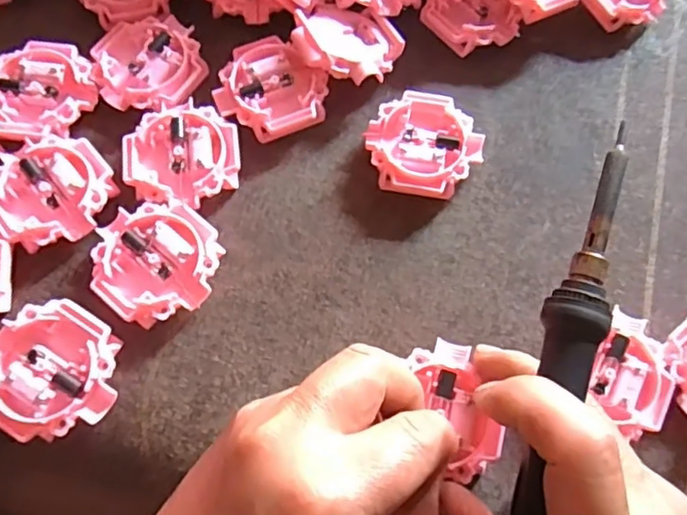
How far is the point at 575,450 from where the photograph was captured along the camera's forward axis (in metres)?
0.174

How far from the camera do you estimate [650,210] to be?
0.293 m

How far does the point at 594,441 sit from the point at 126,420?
0.603ft

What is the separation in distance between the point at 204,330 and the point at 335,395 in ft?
0.298

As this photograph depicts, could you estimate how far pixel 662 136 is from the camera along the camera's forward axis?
0.305 m

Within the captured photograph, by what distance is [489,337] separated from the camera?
27.4 centimetres

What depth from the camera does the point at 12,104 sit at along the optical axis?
0.297 m

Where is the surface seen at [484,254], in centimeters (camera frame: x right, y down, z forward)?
(6.7, -0.2, 28.6)

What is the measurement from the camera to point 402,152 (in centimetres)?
28.5

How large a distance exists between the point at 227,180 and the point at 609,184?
16.7cm

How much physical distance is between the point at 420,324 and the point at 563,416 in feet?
0.335

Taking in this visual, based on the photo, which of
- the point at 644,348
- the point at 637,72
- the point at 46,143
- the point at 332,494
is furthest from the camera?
the point at 637,72

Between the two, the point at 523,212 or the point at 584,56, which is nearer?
the point at 523,212

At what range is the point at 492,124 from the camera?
0.306m

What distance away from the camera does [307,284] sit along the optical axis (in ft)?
0.921

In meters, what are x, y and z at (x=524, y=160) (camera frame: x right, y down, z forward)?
(0.092, -0.049, 0.302)

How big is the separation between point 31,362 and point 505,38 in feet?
0.886

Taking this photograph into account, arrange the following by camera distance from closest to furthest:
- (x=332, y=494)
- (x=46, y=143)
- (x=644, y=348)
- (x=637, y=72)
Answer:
1. (x=332, y=494)
2. (x=644, y=348)
3. (x=46, y=143)
4. (x=637, y=72)

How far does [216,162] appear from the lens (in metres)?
0.283

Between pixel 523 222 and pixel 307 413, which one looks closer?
pixel 307 413

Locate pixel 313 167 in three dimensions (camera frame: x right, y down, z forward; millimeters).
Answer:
(-14, -45, 299)

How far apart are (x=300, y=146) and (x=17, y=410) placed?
0.165m

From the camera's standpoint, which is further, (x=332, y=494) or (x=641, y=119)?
(x=641, y=119)
